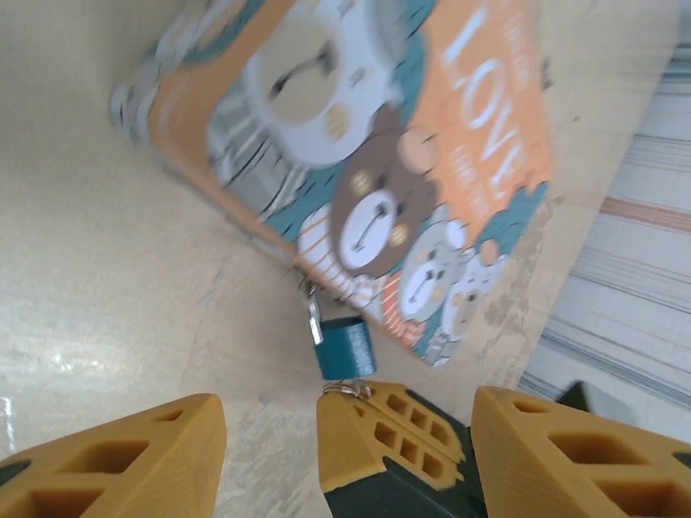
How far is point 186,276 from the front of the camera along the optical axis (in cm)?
17.8

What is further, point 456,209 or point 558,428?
point 456,209

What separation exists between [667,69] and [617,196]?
21.9cm

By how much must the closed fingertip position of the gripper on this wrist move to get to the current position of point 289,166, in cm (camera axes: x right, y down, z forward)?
(-1.6, -5.9, 1.8)

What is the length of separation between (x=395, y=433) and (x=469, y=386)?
30.5cm

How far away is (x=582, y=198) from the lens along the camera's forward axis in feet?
1.708

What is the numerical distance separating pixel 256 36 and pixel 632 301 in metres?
0.667

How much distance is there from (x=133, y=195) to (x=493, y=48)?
0.463 ft

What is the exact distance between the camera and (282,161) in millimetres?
110

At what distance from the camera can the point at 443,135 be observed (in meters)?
0.149

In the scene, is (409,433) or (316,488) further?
(316,488)

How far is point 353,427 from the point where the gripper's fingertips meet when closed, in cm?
9.3

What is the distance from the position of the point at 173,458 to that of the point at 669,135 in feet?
2.605

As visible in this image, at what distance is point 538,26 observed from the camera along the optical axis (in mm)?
312

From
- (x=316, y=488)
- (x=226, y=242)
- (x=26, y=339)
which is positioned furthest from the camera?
(x=316, y=488)

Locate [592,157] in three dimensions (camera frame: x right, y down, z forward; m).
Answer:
(0.295, -0.120, 0.495)

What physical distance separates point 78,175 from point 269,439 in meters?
0.182

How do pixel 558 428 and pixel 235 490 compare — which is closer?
pixel 558 428

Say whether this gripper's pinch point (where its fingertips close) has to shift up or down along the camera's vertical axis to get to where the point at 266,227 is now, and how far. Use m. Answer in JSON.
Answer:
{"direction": "up", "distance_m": 0.043}

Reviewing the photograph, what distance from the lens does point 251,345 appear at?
0.217 m

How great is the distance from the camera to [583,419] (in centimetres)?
7.5

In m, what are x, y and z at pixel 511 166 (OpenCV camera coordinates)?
(0.077, -0.042, 0.192)

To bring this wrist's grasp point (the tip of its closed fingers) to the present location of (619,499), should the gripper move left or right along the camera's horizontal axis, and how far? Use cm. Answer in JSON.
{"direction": "right", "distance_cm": 3.7}

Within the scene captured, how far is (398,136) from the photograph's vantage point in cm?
13.4

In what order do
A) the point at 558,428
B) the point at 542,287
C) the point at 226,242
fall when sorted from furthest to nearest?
1. the point at 542,287
2. the point at 226,242
3. the point at 558,428

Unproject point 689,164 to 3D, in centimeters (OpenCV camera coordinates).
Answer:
(50.0, -13.6, 60.3)

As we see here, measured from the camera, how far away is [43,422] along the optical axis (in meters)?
0.157
